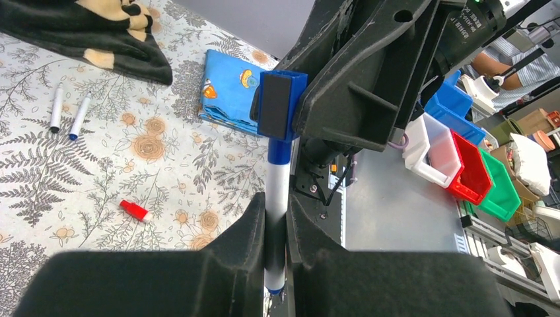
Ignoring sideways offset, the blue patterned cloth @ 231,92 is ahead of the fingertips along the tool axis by thirty-six centimetres.
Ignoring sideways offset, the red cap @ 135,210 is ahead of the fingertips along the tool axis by ten centimetres.
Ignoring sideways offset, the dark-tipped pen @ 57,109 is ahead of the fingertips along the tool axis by twenty-one centimetres.
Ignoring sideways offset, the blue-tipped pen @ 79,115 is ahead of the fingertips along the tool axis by twenty-one centimetres.
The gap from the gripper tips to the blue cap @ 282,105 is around seven centimetres.
